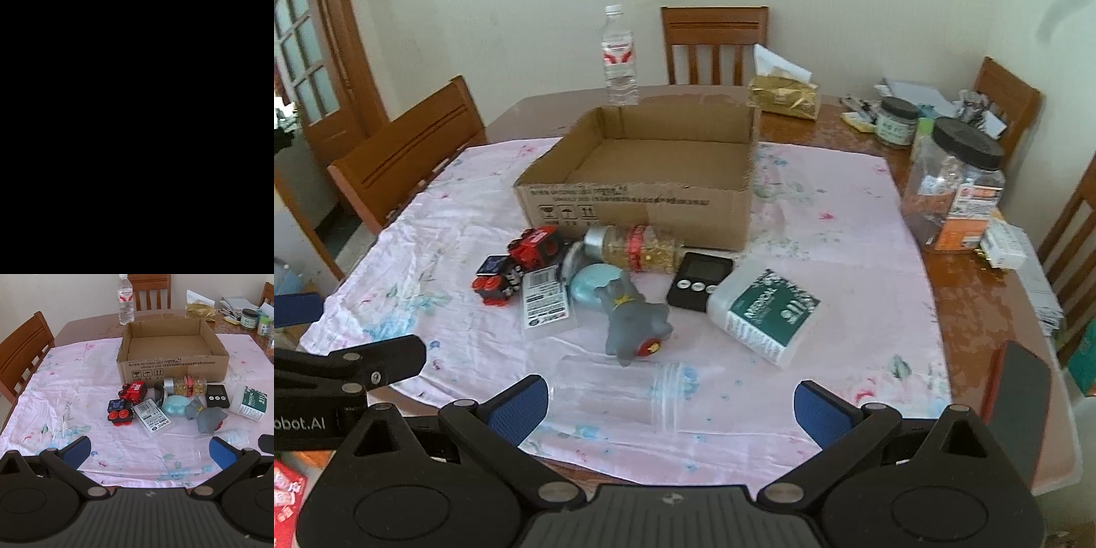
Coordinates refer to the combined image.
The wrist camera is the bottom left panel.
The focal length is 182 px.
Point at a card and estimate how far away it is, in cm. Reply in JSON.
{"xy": [154, 417], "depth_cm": 35.0}
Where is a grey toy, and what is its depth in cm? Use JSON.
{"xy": [207, 415], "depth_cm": 31.2}
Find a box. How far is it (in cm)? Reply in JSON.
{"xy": [171, 368], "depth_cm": 38.7}
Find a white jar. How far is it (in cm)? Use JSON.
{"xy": [248, 403], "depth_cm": 32.0}
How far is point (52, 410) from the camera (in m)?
0.38
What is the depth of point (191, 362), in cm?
37.8
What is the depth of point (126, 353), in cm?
48.4
